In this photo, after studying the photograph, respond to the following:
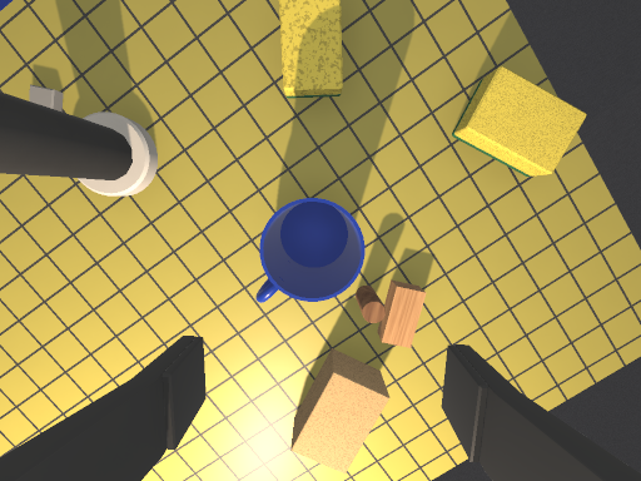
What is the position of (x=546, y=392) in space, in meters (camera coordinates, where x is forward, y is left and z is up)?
(0.381, -0.300, -0.202)

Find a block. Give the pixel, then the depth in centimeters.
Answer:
[401,313], 33.5 centimeters

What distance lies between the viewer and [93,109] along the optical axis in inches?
12.82

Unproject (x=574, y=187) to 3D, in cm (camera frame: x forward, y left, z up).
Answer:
(34.2, -30.2, 6.3)

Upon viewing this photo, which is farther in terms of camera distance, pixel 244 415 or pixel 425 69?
pixel 244 415

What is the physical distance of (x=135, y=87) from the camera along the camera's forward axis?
0.323 meters

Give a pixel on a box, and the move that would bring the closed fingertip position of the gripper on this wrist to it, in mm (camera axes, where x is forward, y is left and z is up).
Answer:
(338,411), offset (228, -20, -149)

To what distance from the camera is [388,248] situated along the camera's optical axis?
0.351m

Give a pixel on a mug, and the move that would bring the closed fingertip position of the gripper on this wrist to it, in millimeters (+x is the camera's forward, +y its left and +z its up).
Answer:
(311, 251), offset (251, 12, 31)

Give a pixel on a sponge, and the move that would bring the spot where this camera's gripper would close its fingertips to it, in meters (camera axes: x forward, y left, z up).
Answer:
(311, 48), offset (0.198, 0.011, 0.241)

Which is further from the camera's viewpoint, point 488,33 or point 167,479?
point 167,479

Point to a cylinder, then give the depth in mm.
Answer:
(369, 305), 302 mm

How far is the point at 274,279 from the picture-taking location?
0.794 feet

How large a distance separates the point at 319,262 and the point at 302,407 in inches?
7.49

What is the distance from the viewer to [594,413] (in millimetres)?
1126

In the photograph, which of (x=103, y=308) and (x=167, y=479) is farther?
(x=167, y=479)

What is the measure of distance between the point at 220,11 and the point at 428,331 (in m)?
0.444

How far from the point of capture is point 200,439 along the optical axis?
1.269ft

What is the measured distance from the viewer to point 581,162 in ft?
1.109

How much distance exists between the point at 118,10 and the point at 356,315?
1.433 feet

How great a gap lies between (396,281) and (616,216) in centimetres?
27.7

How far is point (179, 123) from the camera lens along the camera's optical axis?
328 millimetres
